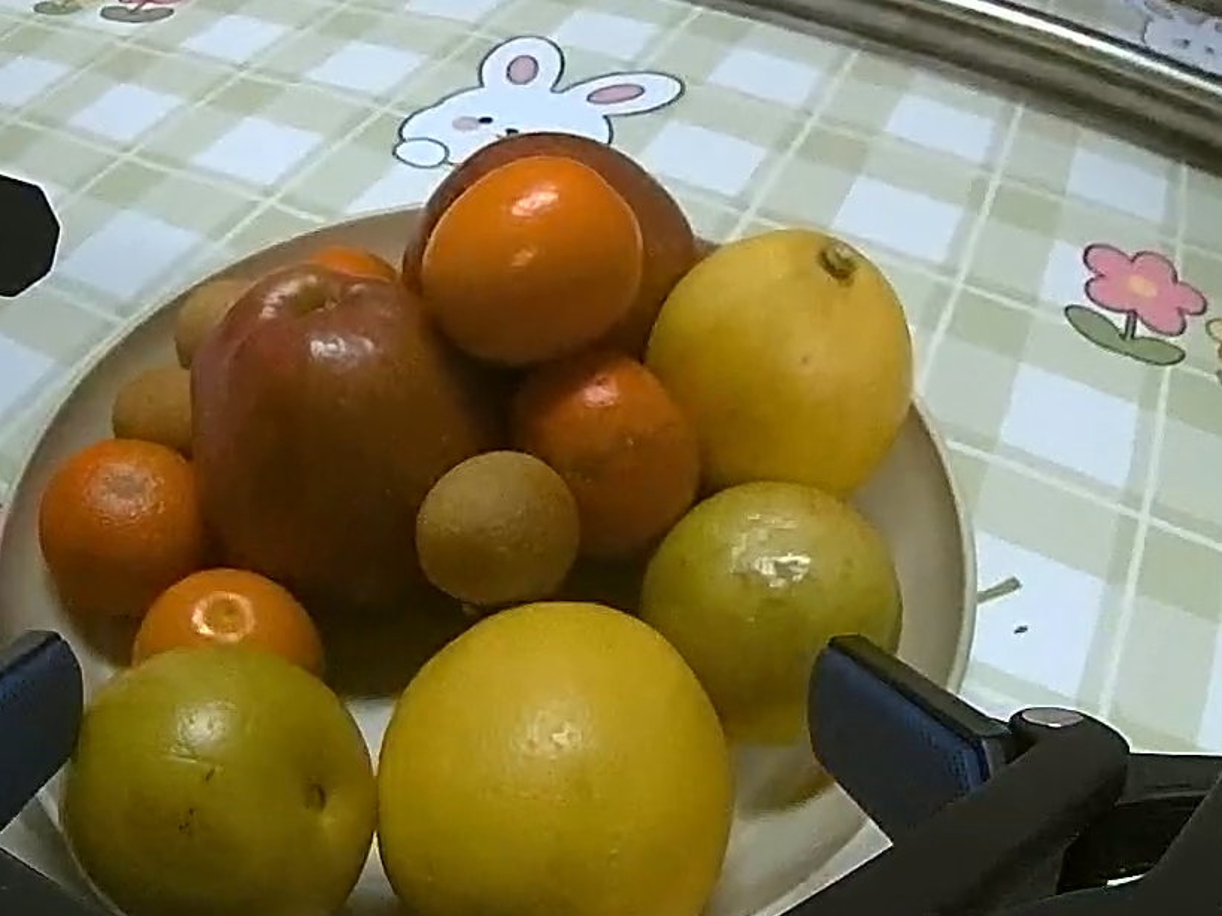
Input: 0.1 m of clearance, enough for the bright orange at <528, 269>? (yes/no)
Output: yes
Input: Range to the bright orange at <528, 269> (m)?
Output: 0.186
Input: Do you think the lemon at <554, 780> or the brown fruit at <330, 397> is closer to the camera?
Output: lemon
